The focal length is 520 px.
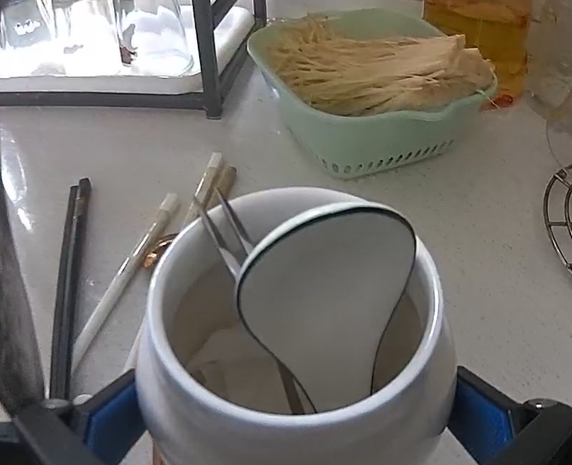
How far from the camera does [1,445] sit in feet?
0.250

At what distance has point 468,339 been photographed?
24.2 centimetres

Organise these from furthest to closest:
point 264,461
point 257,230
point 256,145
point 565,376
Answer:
point 256,145, point 565,376, point 257,230, point 264,461

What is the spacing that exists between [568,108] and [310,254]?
356 millimetres

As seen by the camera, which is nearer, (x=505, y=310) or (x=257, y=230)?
(x=257, y=230)

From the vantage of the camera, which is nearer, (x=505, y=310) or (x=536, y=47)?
(x=505, y=310)

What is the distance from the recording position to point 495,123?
1.210 ft

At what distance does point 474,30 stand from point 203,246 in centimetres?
31.4

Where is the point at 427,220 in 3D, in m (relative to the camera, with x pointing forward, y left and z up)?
(0.299, -0.083, 0.008)

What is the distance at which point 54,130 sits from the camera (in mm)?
378

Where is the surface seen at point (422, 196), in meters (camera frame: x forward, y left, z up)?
(0.314, -0.084, 0.022)

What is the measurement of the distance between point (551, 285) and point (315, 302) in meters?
0.207

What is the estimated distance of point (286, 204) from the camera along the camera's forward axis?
121mm

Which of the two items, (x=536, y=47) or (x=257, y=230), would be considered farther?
(x=536, y=47)

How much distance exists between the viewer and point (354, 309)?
0.114 m

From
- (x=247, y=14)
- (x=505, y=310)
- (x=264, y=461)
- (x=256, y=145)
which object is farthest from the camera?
(x=247, y=14)

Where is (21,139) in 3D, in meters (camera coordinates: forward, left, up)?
(0.374, 0.210, 0.074)

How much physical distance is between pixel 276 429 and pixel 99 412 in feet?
0.128

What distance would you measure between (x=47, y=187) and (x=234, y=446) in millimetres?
298

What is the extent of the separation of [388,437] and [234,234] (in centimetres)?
5.5

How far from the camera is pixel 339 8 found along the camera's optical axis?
463mm

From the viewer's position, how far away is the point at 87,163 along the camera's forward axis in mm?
347

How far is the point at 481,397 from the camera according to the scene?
101mm
